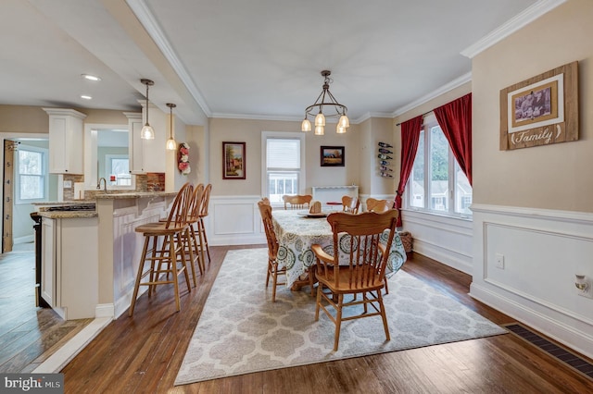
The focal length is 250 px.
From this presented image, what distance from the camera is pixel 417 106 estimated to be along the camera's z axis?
415cm

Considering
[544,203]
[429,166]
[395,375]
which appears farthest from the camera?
[429,166]

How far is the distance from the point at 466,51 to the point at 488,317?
2.59 meters

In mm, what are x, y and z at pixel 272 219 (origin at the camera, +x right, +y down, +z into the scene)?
(-265, 254, 2791)

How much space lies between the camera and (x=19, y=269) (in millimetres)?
3424

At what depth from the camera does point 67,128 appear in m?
4.13

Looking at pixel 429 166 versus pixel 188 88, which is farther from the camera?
pixel 429 166

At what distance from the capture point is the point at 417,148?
4.14 meters

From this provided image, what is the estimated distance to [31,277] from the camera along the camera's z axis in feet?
10.3

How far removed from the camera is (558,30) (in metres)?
1.86

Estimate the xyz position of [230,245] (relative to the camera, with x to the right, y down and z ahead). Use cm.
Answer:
(-126, 93, 475)

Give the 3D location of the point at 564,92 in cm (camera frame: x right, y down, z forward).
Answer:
(194, -76, 181)

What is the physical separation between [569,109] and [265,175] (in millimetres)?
4083

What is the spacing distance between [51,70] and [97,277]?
267 centimetres

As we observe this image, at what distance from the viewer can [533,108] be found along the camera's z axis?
6.57 ft

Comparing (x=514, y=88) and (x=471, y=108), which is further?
(x=471, y=108)

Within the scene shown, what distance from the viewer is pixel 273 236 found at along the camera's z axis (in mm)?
2377

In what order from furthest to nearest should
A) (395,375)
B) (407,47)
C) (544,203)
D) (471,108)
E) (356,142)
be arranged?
(356,142) > (471,108) > (407,47) > (544,203) > (395,375)

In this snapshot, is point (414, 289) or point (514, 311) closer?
point (514, 311)

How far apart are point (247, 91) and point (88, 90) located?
7.45ft

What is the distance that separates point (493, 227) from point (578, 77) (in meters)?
1.31

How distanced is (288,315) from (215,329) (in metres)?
0.61

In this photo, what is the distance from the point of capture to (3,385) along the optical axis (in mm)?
1410
